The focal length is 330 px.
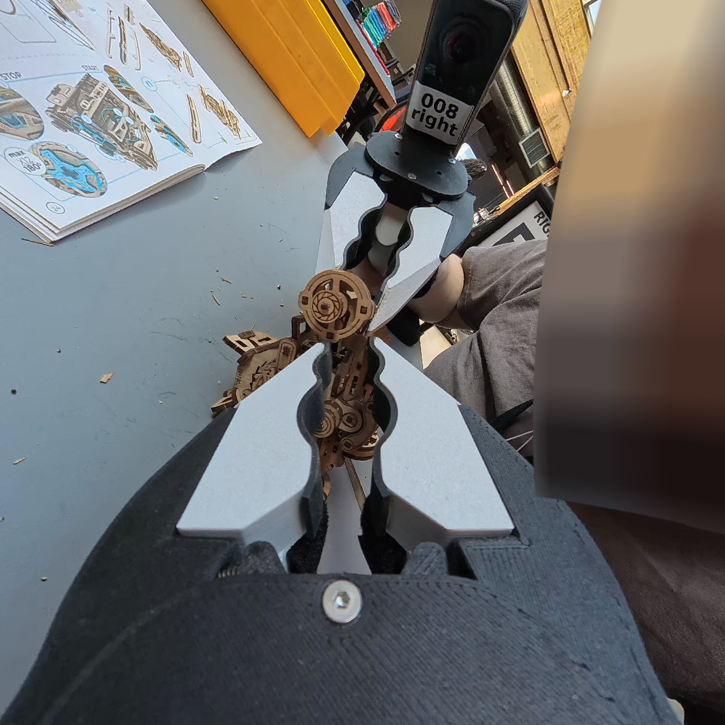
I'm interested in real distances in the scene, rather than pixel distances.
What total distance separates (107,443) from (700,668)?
1.200 ft

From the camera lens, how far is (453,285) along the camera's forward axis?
0.451 m

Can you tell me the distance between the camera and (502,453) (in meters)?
0.081

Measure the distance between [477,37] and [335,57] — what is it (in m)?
0.373

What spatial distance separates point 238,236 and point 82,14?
0.163 metres

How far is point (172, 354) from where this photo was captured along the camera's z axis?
166mm

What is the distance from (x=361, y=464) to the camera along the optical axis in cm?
25.0

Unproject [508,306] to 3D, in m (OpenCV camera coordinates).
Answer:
(0.171, -0.064, 0.396)

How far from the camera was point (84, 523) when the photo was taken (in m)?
0.109

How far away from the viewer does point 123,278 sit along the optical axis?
6.45 inches

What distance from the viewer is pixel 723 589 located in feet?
0.705

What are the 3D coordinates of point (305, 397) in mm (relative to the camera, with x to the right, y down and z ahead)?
(-17, 11, 98)

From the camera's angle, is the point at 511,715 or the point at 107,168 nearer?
the point at 511,715

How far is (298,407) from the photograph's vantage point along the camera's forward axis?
3.68 inches

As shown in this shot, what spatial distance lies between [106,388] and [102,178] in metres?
0.118

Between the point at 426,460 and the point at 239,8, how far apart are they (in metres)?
0.606

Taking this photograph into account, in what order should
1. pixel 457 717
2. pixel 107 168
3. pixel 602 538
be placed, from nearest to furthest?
pixel 457 717 → pixel 107 168 → pixel 602 538

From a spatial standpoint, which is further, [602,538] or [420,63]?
[602,538]

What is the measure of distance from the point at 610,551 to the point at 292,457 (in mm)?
302

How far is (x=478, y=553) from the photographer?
0.060 metres

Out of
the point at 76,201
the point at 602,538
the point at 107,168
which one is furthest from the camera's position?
the point at 602,538

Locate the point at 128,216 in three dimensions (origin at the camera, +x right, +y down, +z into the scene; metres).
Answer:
(-0.133, -0.081, 0.184)

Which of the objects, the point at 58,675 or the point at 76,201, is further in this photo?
the point at 76,201
